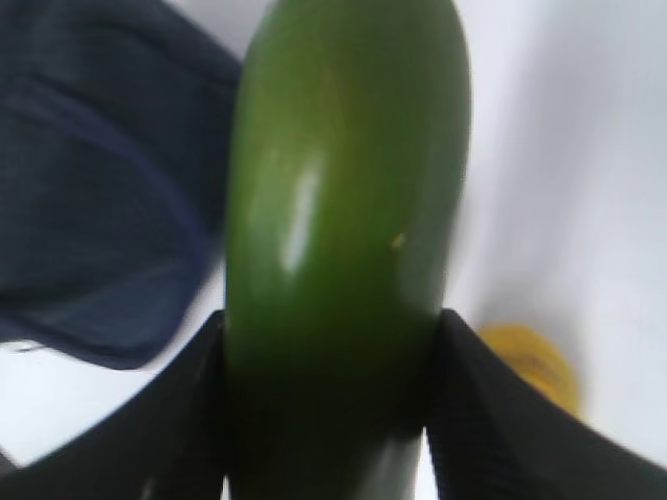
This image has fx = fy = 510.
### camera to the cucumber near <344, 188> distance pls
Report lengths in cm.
Close to 7.8 cm.

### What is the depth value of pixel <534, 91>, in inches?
About 12.4 in from the camera.

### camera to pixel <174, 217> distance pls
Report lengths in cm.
The camera is 37.3 cm from pixel <174, 217>.

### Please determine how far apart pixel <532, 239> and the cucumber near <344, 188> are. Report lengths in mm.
approx 258 mm

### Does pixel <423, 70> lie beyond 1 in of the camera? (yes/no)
yes

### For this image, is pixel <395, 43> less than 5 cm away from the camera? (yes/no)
no

